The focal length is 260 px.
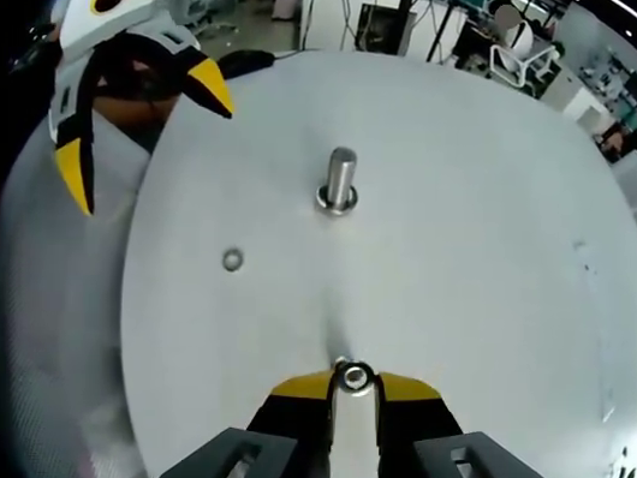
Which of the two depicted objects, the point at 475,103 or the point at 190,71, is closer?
the point at 190,71

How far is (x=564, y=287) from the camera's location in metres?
0.201

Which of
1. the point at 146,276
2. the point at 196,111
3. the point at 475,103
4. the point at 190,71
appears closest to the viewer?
the point at 190,71

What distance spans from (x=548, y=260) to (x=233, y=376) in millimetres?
360

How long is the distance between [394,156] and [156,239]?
262mm

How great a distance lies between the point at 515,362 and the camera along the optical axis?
0.168 m

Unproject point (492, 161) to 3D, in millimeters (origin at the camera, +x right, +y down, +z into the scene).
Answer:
(232, -113, 278)

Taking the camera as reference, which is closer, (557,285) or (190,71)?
(190,71)

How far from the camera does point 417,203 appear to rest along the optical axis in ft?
0.779

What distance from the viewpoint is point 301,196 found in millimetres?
236

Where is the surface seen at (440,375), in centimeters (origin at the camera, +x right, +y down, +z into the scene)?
(9.7, 11.0, 16.7)

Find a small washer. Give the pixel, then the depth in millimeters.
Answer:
(357, 377), 118 millimeters

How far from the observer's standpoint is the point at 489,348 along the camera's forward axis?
0.175 meters

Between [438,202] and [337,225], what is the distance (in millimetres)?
110

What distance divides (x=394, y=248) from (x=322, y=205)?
0.072 metres

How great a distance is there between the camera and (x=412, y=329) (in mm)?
184

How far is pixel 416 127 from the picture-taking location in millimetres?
292

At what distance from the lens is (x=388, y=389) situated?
0.266ft
